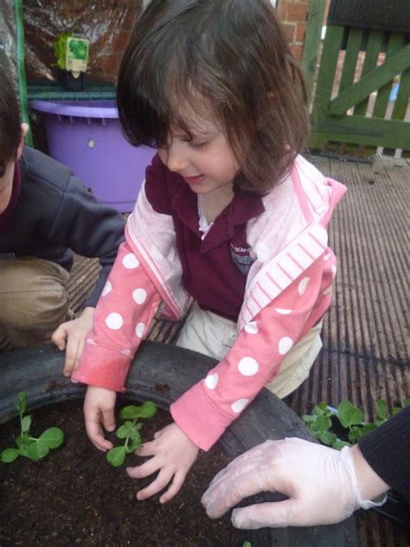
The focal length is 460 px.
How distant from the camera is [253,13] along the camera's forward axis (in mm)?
608

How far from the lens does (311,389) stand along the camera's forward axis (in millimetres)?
1164

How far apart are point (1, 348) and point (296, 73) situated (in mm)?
1011

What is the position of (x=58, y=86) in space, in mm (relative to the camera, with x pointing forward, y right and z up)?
(2105, -668, 849)

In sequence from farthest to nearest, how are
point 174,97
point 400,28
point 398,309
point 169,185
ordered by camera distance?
1. point 400,28
2. point 398,309
3. point 169,185
4. point 174,97

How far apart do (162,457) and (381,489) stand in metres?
0.31

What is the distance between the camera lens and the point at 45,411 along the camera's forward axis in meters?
0.80

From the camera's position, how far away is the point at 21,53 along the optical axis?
1.64m

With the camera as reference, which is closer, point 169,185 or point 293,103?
point 293,103

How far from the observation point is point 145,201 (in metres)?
0.92

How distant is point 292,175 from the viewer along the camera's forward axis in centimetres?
76

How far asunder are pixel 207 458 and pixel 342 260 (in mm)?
1220

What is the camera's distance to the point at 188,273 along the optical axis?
1.00 meters

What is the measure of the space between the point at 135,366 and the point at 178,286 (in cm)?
28

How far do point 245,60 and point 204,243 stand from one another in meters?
0.34

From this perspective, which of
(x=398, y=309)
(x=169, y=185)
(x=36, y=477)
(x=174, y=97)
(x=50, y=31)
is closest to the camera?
(x=174, y=97)

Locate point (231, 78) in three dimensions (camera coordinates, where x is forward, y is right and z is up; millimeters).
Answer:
(601, 34, 254)

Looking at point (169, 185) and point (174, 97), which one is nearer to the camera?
point (174, 97)

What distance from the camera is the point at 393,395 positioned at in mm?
1160

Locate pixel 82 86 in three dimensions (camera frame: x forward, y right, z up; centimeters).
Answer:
(209, -55, 85)

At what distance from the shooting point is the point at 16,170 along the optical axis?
94cm

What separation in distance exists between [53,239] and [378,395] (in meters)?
0.88

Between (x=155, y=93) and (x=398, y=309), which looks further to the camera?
(x=398, y=309)
